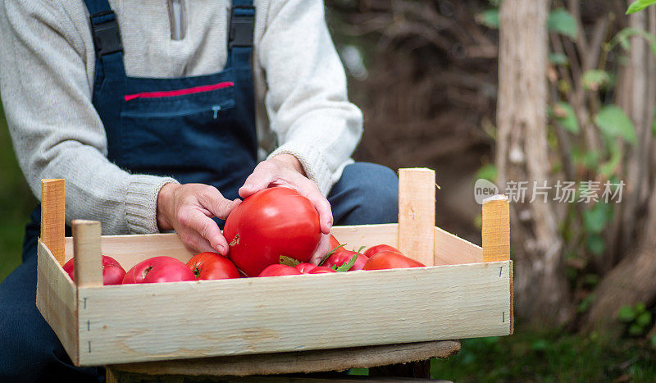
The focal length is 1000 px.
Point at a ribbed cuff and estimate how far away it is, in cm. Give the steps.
Position in the image: (308, 163)
Opposite edges: (285, 143), (331, 184)
Apparent size = sqrt((331 - 285)^2 + (184 - 143)^2) = 62 px
Physical size: about 7.9 cm
Distance from the camera = focal length * physical size / apparent size = 1000 * 7.9 / 62 = 127.4 cm
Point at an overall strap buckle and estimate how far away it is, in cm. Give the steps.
Position in the image: (106, 33)
Opposite edges: (101, 11), (109, 53)
Apparent size = sqrt((109 - 101)^2 + (53 - 11)^2) = 43 px
Physical size: about 5.8 cm
Distance from the camera = focal length * physical size / apparent size = 1000 * 5.8 / 43 = 134.9 cm
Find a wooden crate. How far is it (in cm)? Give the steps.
Position in the image: (279, 300)
Opposite edges: (36, 300), (512, 277)
Apparent size = sqrt((512 - 36)^2 + (300 - 277)^2) = 477 px
Physical size: about 48.5 cm
Distance from the camera = focal length * physical size / apparent size = 1000 * 48.5 / 477 = 101.7 cm
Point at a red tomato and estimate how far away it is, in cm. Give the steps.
Position in the image: (271, 230)
Opposite edges: (230, 246), (316, 212)
Apparent size = sqrt((316 - 230)^2 + (246 - 212)^2) = 92 px
Physical size: about 10.4 cm
Distance from the camera = focal length * physical size / apparent size = 1000 * 10.4 / 92 = 113.0 cm
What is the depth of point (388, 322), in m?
1.035
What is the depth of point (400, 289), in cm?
103.3
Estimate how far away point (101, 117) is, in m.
1.385
